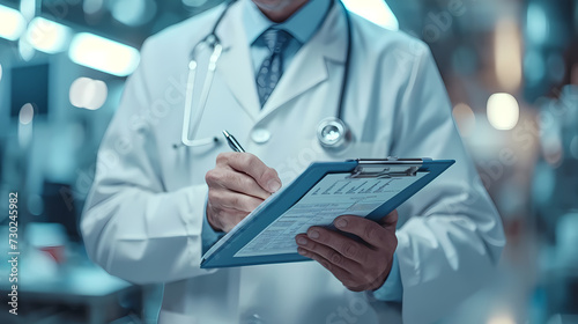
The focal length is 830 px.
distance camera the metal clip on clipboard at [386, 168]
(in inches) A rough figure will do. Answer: 42 inches
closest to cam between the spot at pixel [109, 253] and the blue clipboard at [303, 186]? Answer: the blue clipboard at [303, 186]
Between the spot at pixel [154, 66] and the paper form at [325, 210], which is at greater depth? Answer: the spot at pixel [154, 66]
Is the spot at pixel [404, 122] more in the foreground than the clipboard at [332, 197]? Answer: no
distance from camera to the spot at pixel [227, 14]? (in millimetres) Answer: 1615 millimetres
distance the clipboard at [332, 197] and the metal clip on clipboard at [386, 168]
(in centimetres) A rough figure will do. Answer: 8 centimetres
